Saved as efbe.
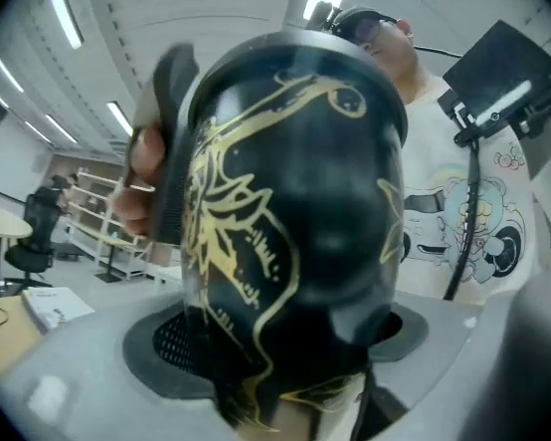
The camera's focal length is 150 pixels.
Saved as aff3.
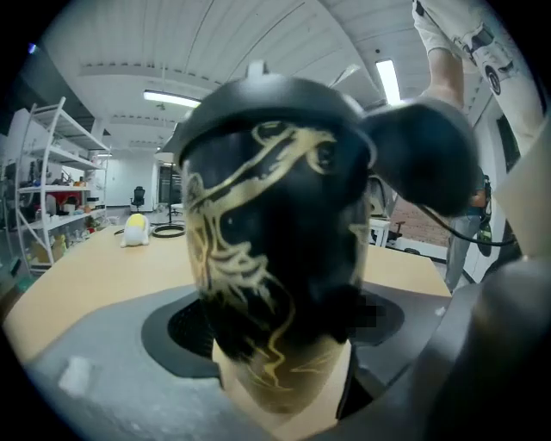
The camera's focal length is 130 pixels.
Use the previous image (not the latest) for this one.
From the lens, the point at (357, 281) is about 8.9 cm away.
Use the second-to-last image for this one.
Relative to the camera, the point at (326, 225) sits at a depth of 8.9 cm.
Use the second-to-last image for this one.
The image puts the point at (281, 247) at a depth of 9.0 cm.
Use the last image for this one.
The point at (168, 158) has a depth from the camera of 37.0 cm.
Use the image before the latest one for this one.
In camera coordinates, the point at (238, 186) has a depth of 9.5 cm.
